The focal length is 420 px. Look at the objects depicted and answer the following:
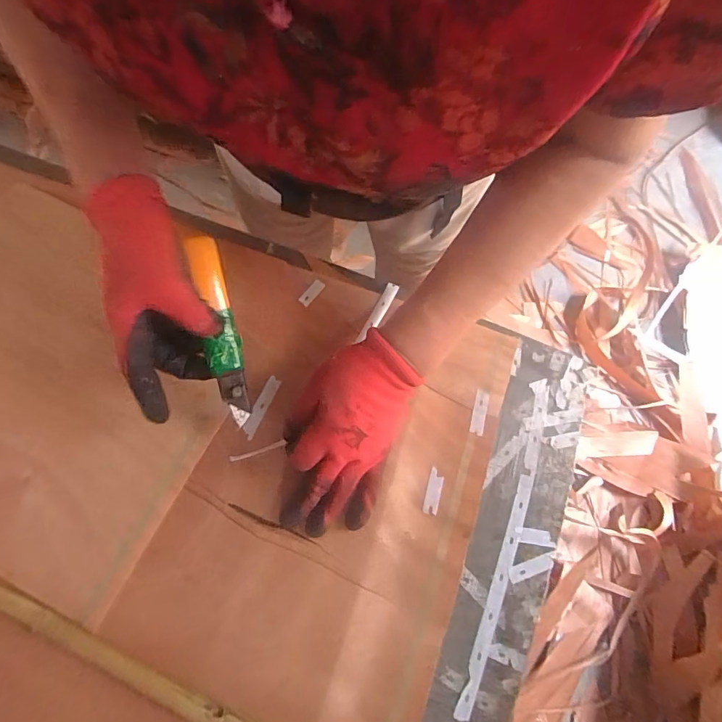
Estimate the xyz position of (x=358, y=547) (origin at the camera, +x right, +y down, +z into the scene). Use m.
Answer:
(-0.002, 0.168, 0.380)

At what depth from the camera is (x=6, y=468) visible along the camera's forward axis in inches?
15.45

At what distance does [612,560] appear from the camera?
1.119 meters

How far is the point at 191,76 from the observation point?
0.732 feet

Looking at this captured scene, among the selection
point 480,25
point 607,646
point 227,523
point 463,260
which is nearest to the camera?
point 480,25

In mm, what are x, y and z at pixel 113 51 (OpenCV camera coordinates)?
(-123, -154, 213)

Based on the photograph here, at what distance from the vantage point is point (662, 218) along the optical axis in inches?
55.99

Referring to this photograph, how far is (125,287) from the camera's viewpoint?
0.305 m

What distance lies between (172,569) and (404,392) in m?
0.258

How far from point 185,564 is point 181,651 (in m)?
0.066

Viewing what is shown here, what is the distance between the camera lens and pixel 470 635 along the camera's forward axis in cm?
36.8

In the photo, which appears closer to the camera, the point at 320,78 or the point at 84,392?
the point at 320,78

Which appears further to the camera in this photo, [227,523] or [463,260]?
[227,523]

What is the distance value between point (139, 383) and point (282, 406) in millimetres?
131

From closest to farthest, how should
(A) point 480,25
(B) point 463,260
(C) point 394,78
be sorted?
1. (A) point 480,25
2. (C) point 394,78
3. (B) point 463,260

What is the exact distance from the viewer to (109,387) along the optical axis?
1.369ft

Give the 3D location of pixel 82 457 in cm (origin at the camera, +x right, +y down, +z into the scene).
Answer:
(-26.0, 9.0, 39.6)

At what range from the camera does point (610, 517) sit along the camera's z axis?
1.141 metres

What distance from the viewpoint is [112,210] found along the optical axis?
0.305 metres

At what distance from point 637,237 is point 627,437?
64.9 cm

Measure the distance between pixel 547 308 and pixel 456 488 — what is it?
1.072 m

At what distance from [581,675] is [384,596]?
3.413 ft

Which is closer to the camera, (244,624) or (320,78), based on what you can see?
(320,78)
